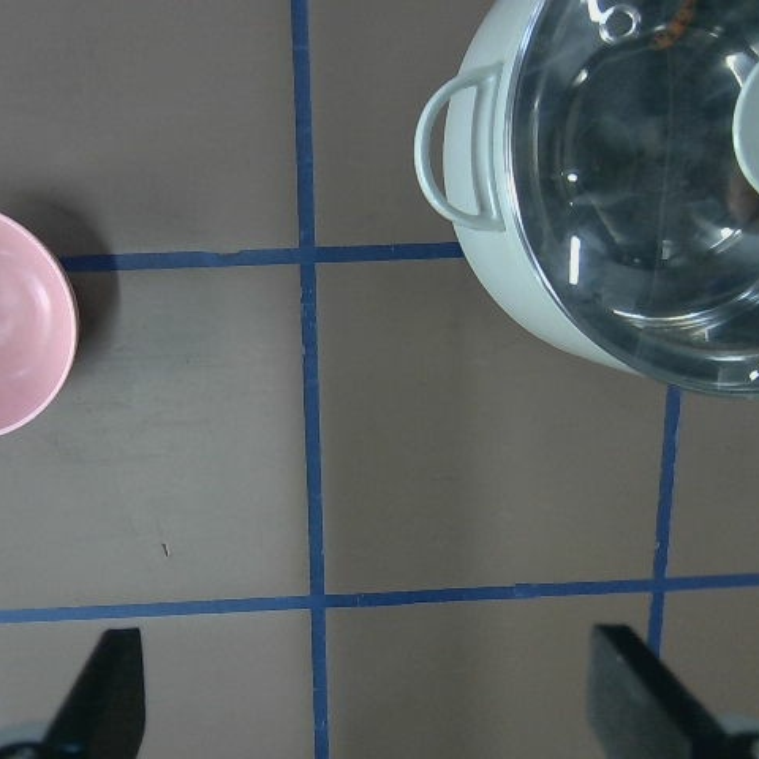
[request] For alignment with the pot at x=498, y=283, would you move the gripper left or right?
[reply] right
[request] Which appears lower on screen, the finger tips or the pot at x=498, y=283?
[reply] the finger tips
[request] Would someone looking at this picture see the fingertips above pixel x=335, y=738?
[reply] yes
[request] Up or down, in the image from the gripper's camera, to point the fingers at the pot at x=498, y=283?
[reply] up
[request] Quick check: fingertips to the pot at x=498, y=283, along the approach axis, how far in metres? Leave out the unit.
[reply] 0.237
